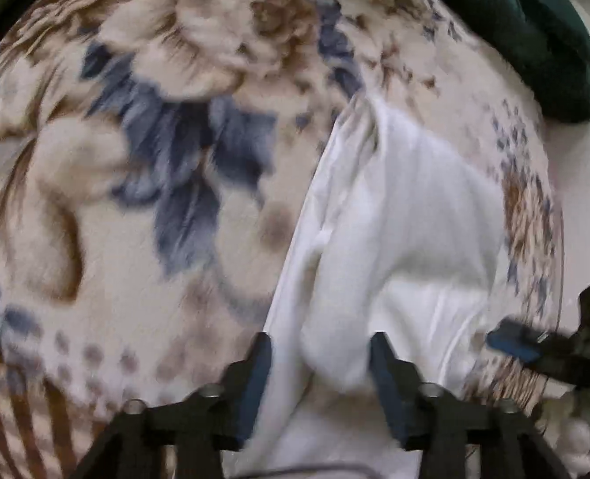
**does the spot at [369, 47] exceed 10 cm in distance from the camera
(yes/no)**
yes

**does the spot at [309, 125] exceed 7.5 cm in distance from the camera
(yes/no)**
yes

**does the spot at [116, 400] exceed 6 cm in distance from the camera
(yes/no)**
yes

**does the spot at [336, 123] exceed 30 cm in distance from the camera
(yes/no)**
no

